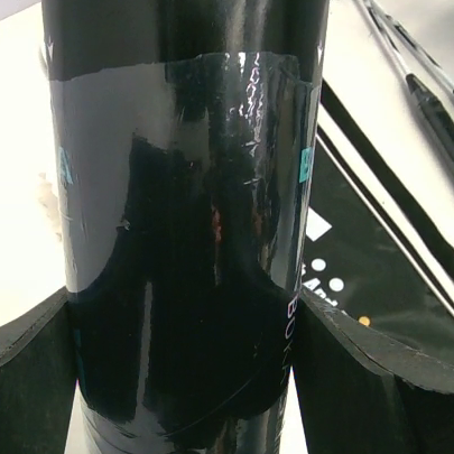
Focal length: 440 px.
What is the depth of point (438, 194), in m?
0.441
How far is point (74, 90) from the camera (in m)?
0.091
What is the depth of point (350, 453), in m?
0.092
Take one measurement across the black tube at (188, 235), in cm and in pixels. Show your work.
Actual size ≈ 5.9 cm
Edges: (64, 235), (302, 235)
Size in pixels = 302 − 64 = 238 px
